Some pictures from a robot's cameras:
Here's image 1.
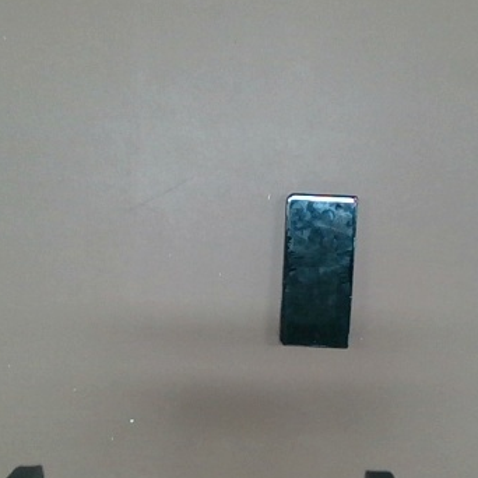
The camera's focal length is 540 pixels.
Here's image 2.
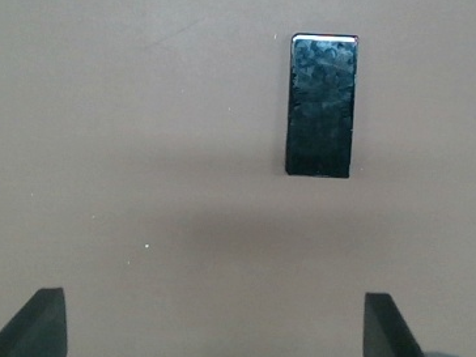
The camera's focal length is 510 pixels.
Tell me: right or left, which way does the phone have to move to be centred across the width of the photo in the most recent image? Left
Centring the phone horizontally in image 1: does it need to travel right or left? Left
